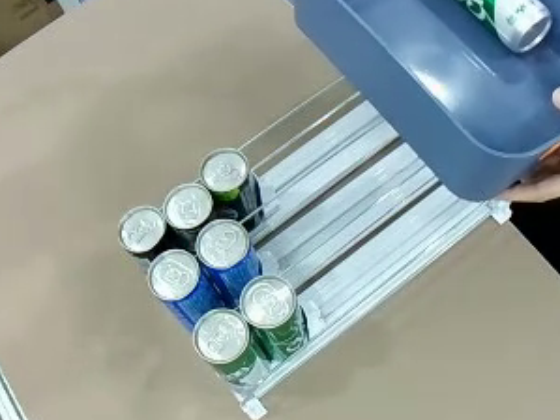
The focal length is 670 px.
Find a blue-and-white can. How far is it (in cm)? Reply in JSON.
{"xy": [229, 259], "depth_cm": 62.8}
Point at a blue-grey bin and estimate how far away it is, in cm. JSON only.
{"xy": [459, 70], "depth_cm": 60.5}
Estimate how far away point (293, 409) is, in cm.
71.2
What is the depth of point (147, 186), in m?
0.830
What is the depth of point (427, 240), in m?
0.768
